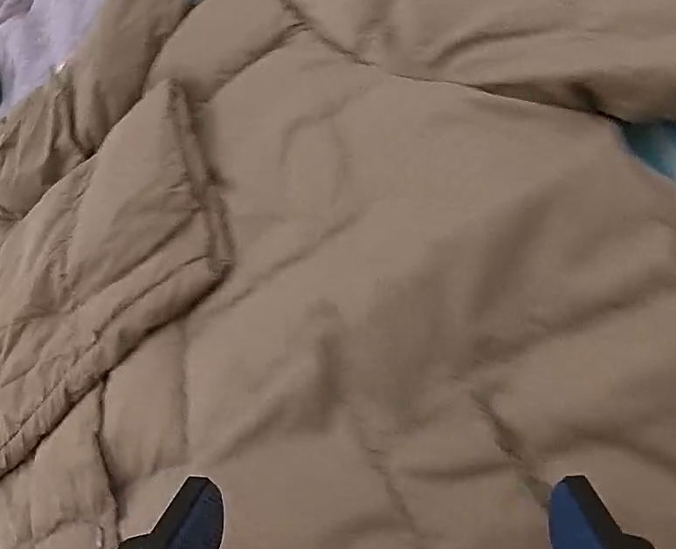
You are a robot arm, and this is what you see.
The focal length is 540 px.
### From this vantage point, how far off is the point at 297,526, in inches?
7.0 inches

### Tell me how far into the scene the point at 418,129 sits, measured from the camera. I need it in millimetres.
206 millimetres

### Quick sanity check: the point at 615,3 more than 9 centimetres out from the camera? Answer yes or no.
Yes

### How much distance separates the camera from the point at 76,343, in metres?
0.261 metres

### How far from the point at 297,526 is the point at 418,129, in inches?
6.2 inches

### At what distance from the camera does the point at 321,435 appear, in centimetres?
18.7 centimetres

